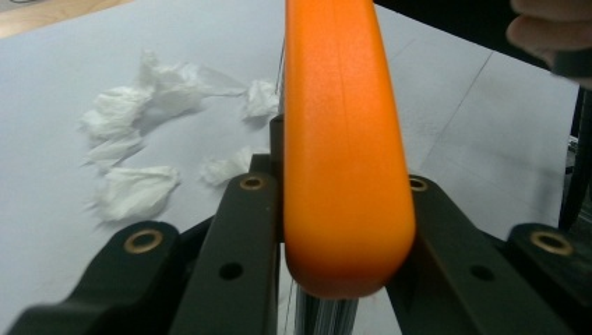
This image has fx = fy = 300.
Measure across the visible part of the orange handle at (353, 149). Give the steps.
Actual size ≈ 2.8 cm
Edges: (285, 149), (402, 149)
Size in pixels = 402 - 285 = 117 px
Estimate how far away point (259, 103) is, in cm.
26.1
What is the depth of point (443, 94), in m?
0.33
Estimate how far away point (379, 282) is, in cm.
6.7
